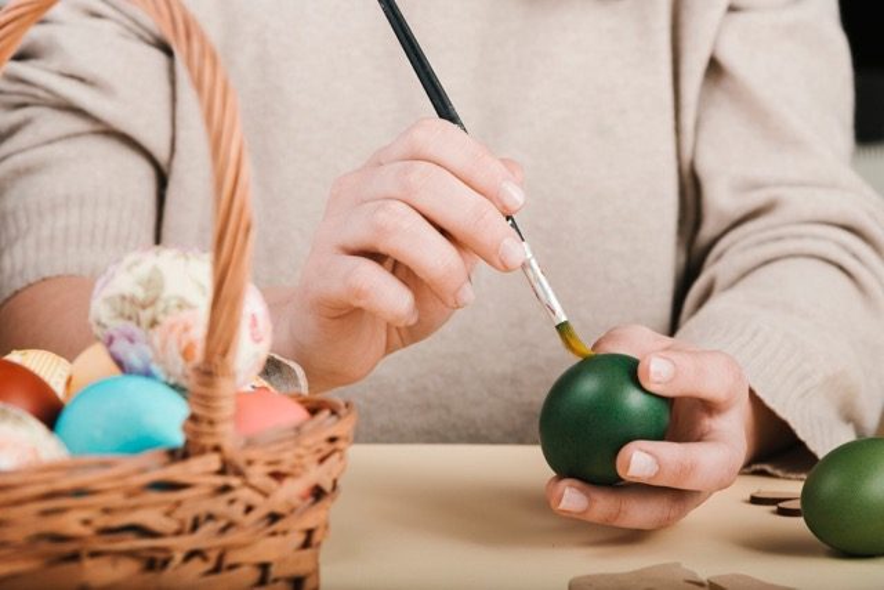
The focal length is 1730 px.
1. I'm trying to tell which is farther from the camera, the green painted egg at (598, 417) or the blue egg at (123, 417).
green painted egg
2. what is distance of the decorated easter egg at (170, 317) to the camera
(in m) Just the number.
0.61
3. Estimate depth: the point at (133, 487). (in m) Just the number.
0.53
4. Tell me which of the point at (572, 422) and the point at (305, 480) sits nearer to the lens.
point at (305, 480)
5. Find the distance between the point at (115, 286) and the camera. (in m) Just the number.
0.62
